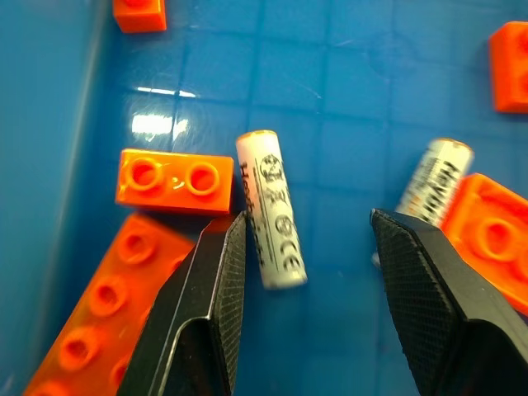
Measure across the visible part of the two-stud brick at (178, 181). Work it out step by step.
True span ≈ 3.2 cm
Endpoints: (118, 177), (231, 186)
Span in the image = sqrt((231 - 118)^2 + (186 - 177)^2) = 113 px
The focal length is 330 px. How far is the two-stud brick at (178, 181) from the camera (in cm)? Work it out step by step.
Depth = focal length * true span / span in the image = 330 * 3.2 / 113 = 9.3 cm
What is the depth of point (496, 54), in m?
0.131
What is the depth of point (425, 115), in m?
0.127
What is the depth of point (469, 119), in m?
0.128
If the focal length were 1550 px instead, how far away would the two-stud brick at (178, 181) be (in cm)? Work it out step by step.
Depth = focal length * true span / span in the image = 1550 * 3.2 / 113 = 43.9 cm
